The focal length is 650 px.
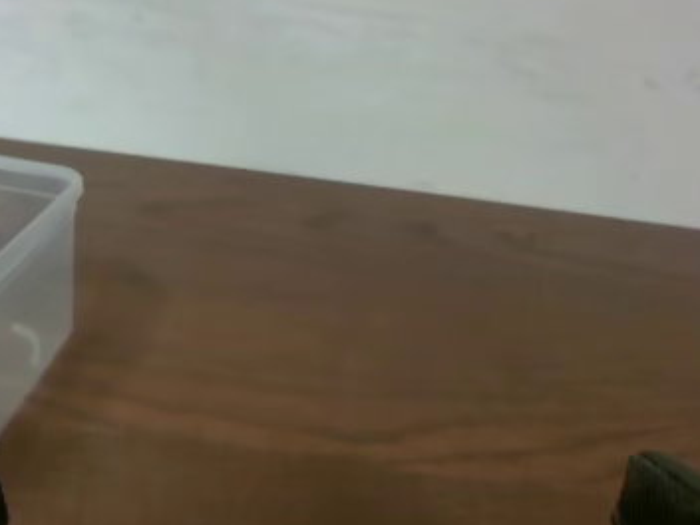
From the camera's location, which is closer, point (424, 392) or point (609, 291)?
point (424, 392)

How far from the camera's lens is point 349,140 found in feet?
1.926

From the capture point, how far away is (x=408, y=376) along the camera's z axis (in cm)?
39.6

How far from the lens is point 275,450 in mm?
328

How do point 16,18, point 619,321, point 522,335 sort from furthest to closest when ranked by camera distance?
point 16,18
point 619,321
point 522,335

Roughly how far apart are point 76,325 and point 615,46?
0.479 metres

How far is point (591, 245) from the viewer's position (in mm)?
590

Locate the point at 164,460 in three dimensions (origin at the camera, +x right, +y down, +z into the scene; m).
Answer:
(-0.092, 0.098, 0.312)

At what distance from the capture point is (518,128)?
0.591m

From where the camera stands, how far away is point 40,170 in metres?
0.336

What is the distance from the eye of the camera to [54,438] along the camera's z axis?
31.1cm

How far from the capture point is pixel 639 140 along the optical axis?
0.603 meters

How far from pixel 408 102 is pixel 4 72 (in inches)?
13.98

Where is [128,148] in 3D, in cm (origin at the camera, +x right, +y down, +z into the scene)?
(-20.5, -10.6, 58.5)

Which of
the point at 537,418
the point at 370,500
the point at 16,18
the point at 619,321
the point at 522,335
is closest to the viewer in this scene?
the point at 370,500

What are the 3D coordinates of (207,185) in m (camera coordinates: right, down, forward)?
(-0.131, -0.070, 0.587)

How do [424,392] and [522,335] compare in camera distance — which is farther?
[522,335]

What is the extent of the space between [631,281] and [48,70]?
1.719 ft

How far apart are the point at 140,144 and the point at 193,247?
6.06 inches

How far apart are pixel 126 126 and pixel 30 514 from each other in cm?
38.6

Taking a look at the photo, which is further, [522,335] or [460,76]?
[460,76]

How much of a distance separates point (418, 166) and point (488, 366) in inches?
9.76

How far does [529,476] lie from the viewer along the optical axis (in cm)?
34.2
